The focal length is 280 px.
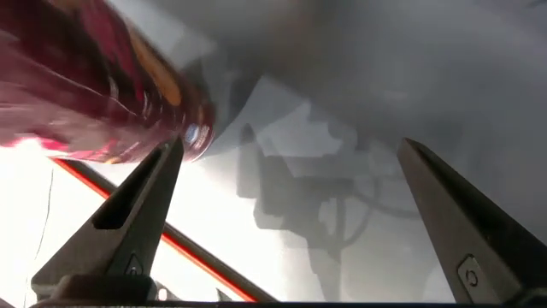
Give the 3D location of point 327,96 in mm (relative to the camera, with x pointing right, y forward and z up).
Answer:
(50, 250, 51)

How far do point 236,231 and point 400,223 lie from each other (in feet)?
0.440

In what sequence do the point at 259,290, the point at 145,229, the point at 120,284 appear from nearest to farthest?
the point at 120,284
the point at 145,229
the point at 259,290

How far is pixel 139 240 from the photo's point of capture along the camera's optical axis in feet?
0.273

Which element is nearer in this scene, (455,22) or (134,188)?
(134,188)

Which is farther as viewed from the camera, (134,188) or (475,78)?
(475,78)

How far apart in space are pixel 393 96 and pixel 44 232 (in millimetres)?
329

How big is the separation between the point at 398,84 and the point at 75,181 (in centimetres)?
30.1

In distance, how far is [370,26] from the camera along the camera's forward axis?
263mm

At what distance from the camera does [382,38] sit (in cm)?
26.1

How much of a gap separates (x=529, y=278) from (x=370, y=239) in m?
0.167

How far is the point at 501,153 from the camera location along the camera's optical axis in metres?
0.239

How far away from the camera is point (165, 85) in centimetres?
12.3

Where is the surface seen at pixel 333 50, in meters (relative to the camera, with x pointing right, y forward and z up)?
(0.058, 0.260, 0.096)

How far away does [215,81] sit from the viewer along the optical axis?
257 millimetres

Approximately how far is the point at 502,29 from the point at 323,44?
0.509 feet

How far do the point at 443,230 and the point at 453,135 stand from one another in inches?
7.26

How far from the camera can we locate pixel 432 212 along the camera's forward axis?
0.100 meters

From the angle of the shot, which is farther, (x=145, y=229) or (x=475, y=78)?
(x=475, y=78)

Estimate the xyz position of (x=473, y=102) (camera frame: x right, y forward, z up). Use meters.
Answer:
(0.180, 0.248, 0.046)

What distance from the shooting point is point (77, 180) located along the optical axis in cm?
24.5

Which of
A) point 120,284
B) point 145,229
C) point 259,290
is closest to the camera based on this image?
point 120,284

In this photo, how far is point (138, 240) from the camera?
82 mm
